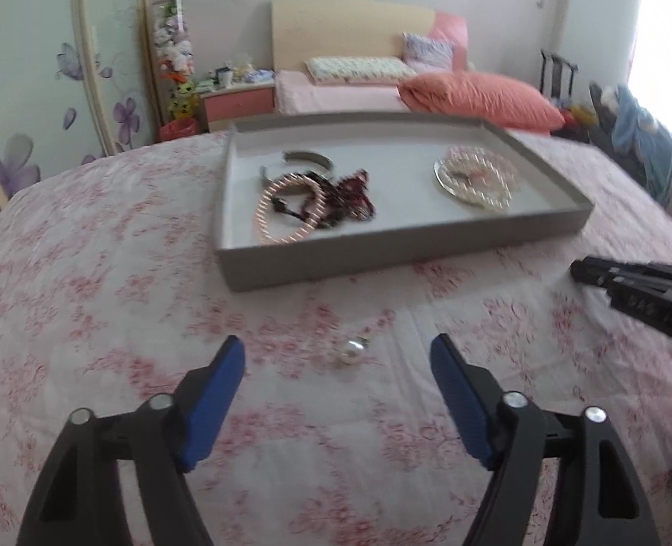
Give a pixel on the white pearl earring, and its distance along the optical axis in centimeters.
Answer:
[352,350], 15.5 centimeters

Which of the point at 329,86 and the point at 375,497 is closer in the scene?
the point at 375,497

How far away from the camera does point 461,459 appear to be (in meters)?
0.12

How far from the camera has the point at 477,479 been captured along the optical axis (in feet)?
0.35

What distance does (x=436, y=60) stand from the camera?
1710 millimetres

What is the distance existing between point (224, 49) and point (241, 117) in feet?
1.87

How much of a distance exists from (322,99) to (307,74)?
1.841ft

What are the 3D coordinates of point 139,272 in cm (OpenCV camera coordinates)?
(-14.0, 0.0, 18.5)

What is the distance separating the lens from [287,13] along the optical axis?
143.6 centimetres

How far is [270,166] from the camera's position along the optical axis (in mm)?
275

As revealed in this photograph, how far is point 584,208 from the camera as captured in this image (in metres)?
0.20

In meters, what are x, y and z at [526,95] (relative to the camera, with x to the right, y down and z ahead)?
(0.871, -0.802, 1.016)

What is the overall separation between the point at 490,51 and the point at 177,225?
289.1cm

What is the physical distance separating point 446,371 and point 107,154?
5.457 ft

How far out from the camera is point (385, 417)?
0.431 ft

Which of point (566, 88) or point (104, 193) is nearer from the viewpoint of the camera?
point (104, 193)

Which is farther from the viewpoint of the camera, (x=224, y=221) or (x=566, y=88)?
(x=566, y=88)

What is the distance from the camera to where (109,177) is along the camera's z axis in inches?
11.15
